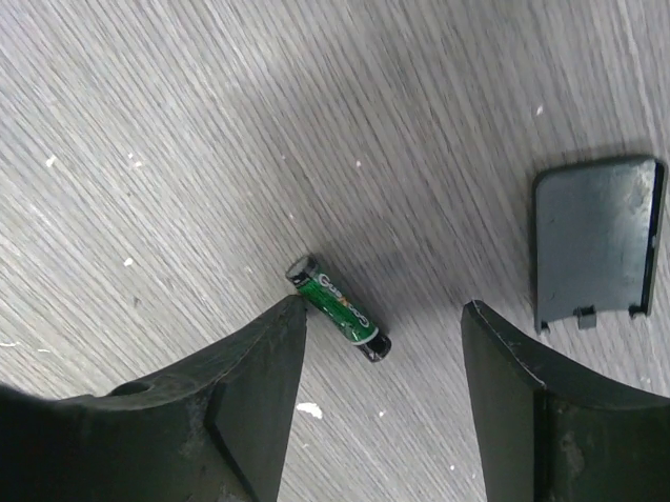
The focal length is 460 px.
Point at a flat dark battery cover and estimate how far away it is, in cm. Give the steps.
Location: (597, 237)
Endpoints: (532, 242), (658, 242)
Apparent size = 658 - 532 = 126 px
Real size ≈ 3.9 cm
Distance from the camera = focal length · real size / apparent size = 460 · 3.9 / 126 = 14.2 cm
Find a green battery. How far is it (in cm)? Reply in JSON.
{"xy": [338, 308], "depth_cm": 14.6}
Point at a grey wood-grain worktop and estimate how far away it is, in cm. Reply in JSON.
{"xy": [154, 126], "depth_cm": 12.3}
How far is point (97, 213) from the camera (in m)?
0.133
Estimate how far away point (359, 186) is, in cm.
13.4
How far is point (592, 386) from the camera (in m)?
0.075
